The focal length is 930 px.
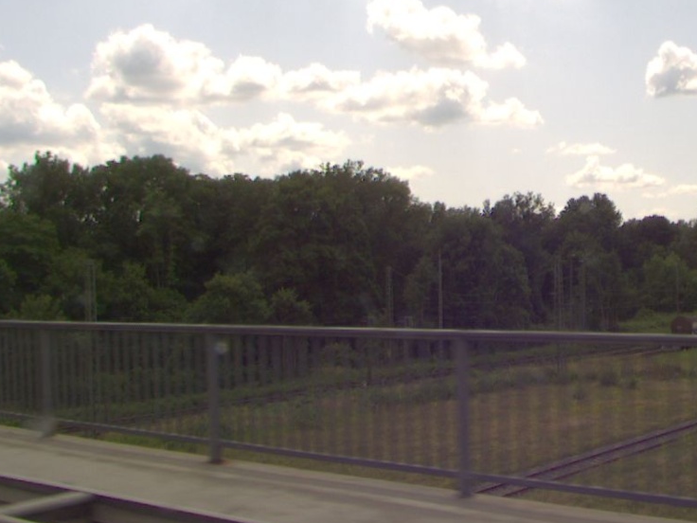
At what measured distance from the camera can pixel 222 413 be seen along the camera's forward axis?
721 centimetres

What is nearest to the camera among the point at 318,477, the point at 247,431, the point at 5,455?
the point at 247,431

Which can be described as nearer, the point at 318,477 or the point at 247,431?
the point at 247,431

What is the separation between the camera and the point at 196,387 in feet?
24.6

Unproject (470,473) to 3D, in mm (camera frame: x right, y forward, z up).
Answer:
(6178, 46019, -10198)

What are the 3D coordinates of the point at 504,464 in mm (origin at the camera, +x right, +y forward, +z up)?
(8193, 47604, -10176)

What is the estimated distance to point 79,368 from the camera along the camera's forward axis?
8636 millimetres

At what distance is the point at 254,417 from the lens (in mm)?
6896

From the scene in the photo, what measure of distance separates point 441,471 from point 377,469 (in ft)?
11.3

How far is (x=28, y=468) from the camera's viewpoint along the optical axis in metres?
7.54

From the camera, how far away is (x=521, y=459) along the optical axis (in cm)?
4900

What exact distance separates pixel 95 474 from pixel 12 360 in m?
2.72

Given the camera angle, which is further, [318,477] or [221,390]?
[318,477]

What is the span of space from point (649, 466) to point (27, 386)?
134 ft

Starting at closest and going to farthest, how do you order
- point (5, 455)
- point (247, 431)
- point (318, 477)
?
1. point (247, 431)
2. point (5, 455)
3. point (318, 477)

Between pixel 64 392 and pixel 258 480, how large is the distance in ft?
129

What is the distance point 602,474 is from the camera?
144 ft

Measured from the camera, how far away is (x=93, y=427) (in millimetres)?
8416

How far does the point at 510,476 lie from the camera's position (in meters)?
46.2

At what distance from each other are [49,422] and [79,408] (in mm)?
460

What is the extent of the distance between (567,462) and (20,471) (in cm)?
4510

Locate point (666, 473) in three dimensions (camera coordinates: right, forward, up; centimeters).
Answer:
(1537, 4299, -984)
